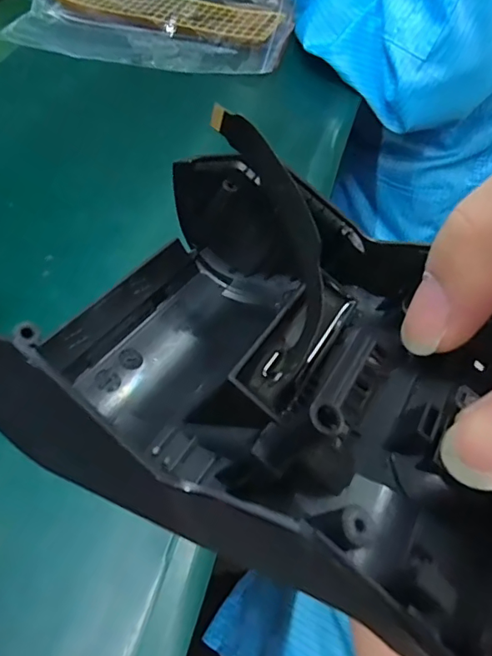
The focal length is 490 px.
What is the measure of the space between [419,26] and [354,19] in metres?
0.072

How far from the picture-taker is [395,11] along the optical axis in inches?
15.91

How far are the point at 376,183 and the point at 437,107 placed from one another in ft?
0.694

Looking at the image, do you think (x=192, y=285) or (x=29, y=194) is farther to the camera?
(x=29, y=194)

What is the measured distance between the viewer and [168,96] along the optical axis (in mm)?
456

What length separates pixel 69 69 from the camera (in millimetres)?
481

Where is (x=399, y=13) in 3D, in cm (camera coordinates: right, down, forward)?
(12.8, -26.2, 40.2)

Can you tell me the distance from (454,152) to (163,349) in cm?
54.6

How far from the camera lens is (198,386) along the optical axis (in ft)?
0.366

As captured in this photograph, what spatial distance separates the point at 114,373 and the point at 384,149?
0.589 meters

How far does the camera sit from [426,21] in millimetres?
388

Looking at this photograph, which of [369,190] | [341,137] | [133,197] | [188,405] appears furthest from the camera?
[369,190]

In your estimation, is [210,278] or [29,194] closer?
[210,278]

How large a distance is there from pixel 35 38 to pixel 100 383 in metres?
0.538

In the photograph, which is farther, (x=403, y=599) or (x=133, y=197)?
(x=133, y=197)

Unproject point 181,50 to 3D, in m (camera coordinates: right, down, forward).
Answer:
(-0.066, -0.285, 0.493)

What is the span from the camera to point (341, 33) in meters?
0.445

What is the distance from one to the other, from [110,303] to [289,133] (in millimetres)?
355

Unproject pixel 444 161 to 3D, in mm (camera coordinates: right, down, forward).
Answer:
(231, -194, 571)

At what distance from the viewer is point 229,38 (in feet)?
1.604

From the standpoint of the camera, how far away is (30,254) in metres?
0.325

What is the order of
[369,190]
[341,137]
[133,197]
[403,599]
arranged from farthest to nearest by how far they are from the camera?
[369,190]
[341,137]
[133,197]
[403,599]

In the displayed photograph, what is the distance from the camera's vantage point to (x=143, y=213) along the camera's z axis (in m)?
0.345
